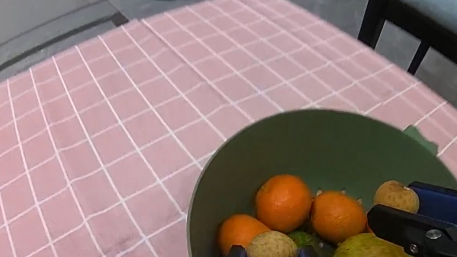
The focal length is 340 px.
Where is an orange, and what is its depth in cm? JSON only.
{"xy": [283, 200], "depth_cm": 24.4}
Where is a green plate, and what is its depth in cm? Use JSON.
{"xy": [352, 153], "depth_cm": 27.1}
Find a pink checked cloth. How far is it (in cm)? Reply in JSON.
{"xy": [53, 183], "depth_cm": 27.2}
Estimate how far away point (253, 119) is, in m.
0.350
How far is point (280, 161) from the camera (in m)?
0.262
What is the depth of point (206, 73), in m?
0.391
